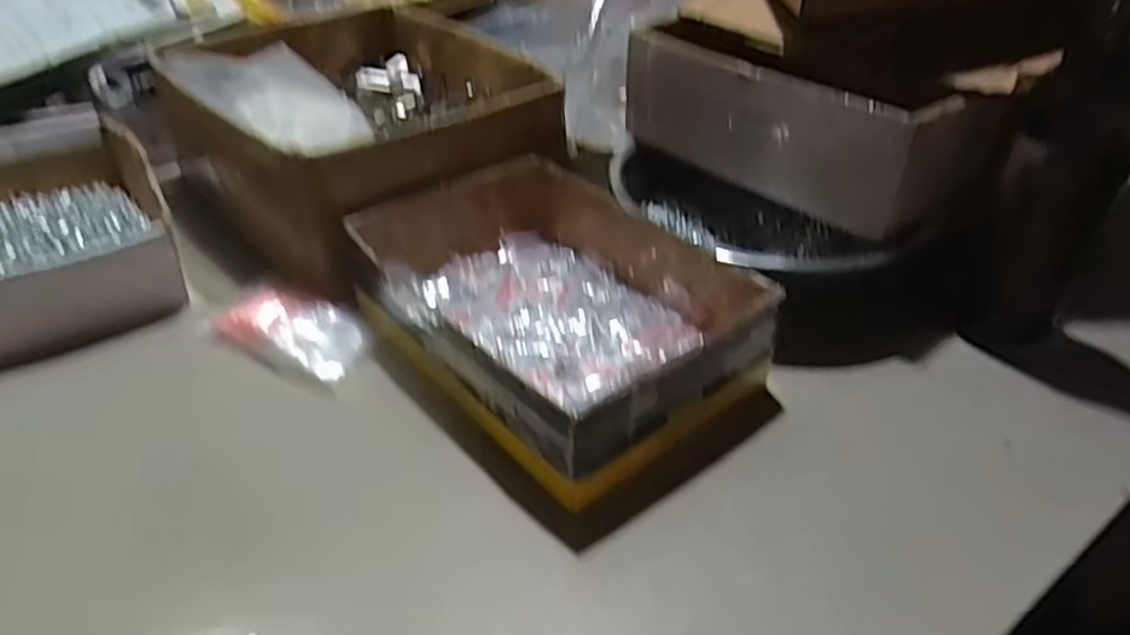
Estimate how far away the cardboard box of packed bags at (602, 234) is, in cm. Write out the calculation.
Endpoints: (344, 217), (625, 481)
Actual span: about 26.0 cm
Span in pixels = sqrt((625 - 344)^2 + (481 - 217)^2) = 386 px
Focal length: about 740 px
Depth = focal length * actual span / span in pixels = 740 * 26.0 / 386 = 49.8 cm
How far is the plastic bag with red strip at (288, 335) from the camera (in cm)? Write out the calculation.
Endpoints: (219, 313), (361, 356)
Actual span: about 10.3 cm
Span in pixels = sqrt((361 - 219)^2 + (356 - 313)^2) = 148 px
Depth = focal length * actual span / span in pixels = 740 * 10.3 / 148 = 51.5 cm
